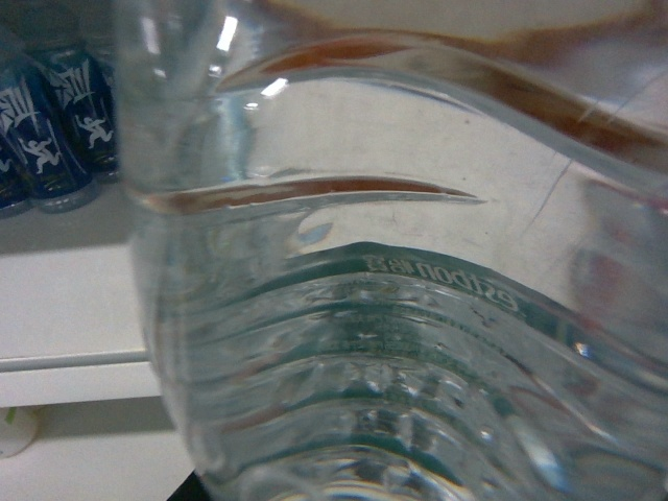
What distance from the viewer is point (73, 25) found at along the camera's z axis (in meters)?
0.414

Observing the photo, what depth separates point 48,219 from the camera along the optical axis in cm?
45.0

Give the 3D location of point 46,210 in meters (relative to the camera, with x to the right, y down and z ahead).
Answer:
(-0.327, -0.056, 0.457)

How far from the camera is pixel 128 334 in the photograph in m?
0.298

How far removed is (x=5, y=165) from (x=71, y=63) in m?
0.132

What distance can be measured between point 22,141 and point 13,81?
0.056 metres

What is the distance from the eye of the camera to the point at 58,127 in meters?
0.433

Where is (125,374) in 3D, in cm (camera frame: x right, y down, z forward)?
(-15.1, 7.9, 28.9)

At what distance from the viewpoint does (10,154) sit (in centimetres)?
42.3

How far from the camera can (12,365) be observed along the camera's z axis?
0.957 ft

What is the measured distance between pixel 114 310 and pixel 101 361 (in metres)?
0.046

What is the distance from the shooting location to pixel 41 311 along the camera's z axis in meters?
0.330

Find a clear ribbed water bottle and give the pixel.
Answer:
[397, 334]

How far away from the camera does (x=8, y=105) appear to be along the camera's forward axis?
15.37 inches
